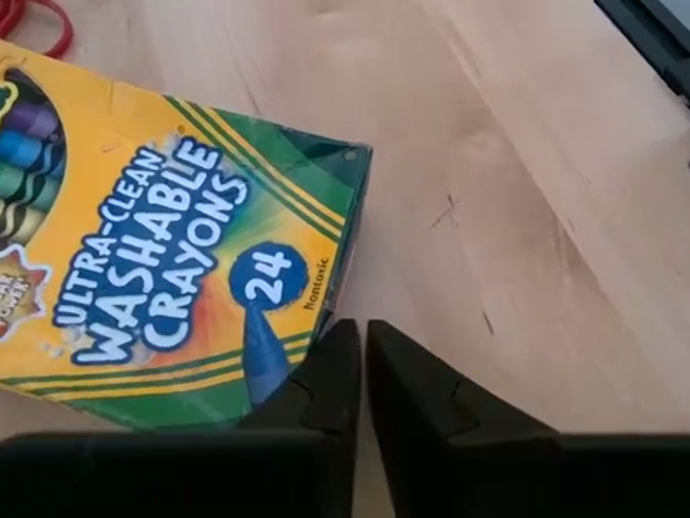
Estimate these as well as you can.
What is the distance between the camera and the surface at column 10, row 163? (Unit: mm) Digits only.
92
What is the distance between the camera and the surface at column 16, row 363? (Unit: mm) Digits only.
80
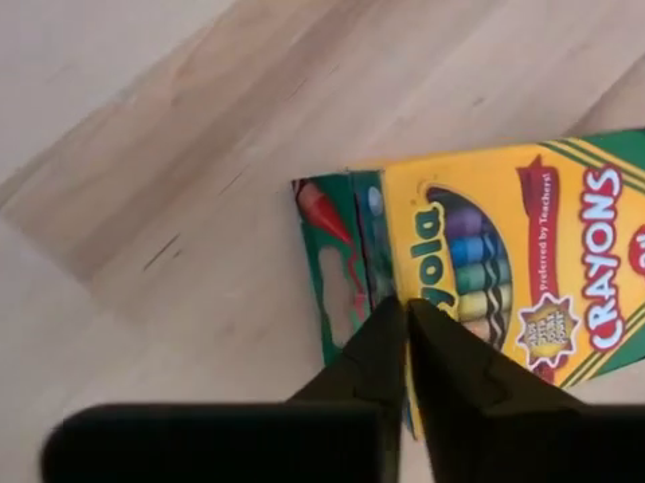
What is the distance between the camera and the surface at column 100, row 230? (Unit: mm) Digits only.
112
What is the distance between the camera and the surface at column 27, row 350? (Unit: mm) Digits only.
112
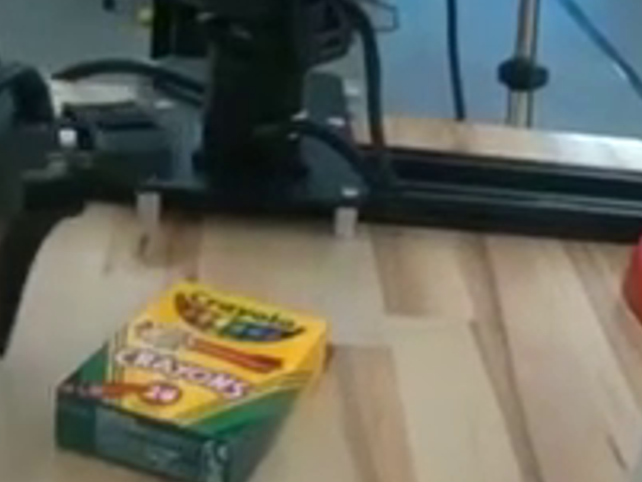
What is the distance between the camera and the surface at column 314, row 14? (Unit: mm) Digits only.
556
What is the distance between the camera and the surface at column 36, row 106? (Unit: mm) Digits only.
383
